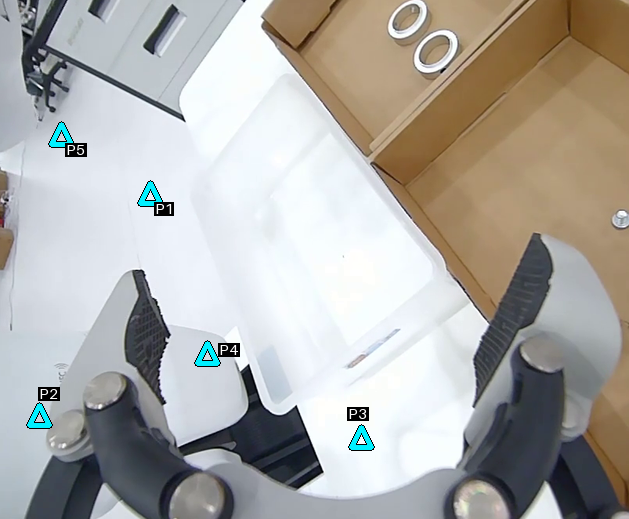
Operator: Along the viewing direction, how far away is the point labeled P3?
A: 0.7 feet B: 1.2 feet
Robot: B
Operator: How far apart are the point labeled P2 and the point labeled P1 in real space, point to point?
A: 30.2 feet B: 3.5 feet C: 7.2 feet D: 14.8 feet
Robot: C
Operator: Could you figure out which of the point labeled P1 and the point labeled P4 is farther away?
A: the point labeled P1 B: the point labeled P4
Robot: A
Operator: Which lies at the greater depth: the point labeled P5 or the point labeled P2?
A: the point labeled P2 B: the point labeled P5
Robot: B
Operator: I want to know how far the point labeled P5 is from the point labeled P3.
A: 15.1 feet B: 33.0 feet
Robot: A
